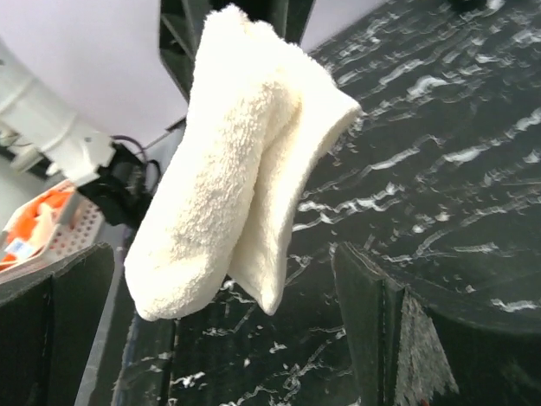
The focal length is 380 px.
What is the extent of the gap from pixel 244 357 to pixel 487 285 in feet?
0.703

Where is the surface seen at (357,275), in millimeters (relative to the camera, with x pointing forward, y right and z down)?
(123, 28, 23)

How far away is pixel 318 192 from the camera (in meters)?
0.437

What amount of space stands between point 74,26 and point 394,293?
0.745m

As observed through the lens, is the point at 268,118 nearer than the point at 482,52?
Yes

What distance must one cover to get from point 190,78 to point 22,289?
15.3cm

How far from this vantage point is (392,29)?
564 mm

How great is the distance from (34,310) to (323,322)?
0.913ft

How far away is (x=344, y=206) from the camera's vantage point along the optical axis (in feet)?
1.320

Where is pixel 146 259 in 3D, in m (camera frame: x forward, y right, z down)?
(0.204, -0.069, 0.031)

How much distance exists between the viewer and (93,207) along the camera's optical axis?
682 mm

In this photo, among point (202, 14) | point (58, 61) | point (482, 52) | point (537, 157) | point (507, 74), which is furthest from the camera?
point (58, 61)

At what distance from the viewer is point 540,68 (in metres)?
0.375

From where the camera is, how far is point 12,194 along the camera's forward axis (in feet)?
7.369

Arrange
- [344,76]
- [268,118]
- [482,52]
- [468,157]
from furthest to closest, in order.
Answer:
1. [344,76]
2. [482,52]
3. [468,157]
4. [268,118]

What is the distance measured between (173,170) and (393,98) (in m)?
0.365

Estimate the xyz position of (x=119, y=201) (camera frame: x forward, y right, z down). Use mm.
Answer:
(491, -203, -2)

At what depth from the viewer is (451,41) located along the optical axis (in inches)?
18.61

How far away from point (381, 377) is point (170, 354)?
358 millimetres

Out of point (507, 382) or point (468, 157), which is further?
point (468, 157)

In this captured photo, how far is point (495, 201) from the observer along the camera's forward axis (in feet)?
1.041

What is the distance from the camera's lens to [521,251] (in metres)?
0.283

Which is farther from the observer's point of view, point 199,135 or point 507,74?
point 507,74
